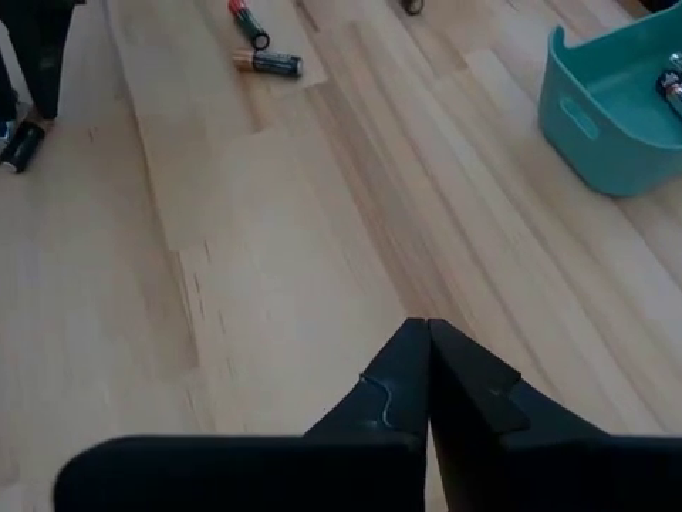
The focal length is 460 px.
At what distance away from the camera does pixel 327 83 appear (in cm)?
32.8

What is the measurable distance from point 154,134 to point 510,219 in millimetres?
240

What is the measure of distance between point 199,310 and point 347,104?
0.167m

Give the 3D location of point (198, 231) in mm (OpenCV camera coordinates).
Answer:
(-84, -15, 283)

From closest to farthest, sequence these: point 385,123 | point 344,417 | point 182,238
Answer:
point 344,417, point 182,238, point 385,123

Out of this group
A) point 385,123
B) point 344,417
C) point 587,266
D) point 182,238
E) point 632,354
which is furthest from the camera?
point 385,123

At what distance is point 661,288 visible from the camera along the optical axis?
0.238 m

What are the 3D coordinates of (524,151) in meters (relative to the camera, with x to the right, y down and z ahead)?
(0.118, -0.067, 0.287)

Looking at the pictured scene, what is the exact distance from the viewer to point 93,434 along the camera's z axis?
9.27 inches

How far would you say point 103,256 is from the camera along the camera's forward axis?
0.922ft

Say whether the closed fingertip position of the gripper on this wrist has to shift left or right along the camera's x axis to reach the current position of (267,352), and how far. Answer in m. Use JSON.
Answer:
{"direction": "left", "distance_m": 0.057}

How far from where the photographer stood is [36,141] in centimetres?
32.2

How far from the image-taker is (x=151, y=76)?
0.347 m

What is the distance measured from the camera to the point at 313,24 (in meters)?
0.358

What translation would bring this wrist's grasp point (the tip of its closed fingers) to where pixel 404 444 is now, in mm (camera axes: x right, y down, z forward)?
(-14, -5, -74)

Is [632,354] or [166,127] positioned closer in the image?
[632,354]

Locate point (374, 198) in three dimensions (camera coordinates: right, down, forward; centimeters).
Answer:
(2.1, -3.5, 28.2)

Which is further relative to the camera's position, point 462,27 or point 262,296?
point 462,27

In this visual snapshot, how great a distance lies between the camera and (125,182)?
305mm

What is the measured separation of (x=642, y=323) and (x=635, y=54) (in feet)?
0.611

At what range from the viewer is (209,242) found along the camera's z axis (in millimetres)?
279

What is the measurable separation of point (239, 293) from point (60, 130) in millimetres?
186

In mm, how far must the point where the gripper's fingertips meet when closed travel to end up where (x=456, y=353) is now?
25

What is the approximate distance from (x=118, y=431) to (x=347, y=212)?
0.166m

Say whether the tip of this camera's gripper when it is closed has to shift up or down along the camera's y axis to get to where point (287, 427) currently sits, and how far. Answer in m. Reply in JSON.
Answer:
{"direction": "down", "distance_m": 0.064}

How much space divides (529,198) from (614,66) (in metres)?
0.117

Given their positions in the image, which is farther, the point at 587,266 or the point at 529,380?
the point at 587,266
